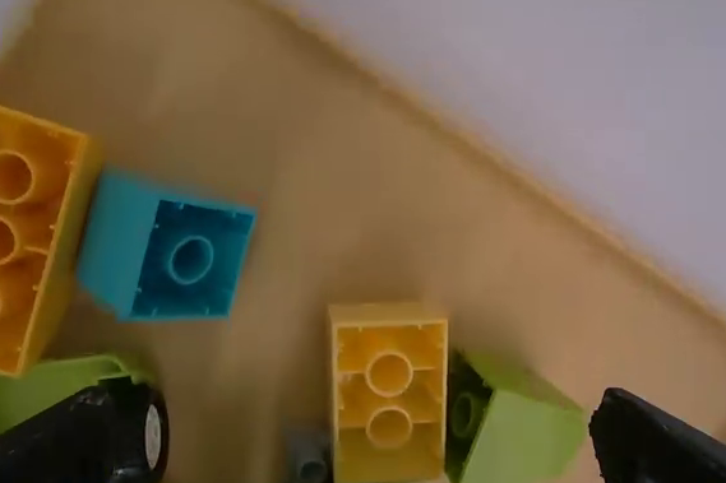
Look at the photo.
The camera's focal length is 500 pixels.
The small yellow block at (x=391, y=353) measures 3.2 cm across.
End to end, the small yellow block at (x=391, y=353) spans about 4.9 cm.
Going straight from the green block at (x=526, y=435) to the small yellow block at (x=391, y=353) covers 4.4 cm.
The green block at (x=526, y=435) is at a depth of 13.7 cm.
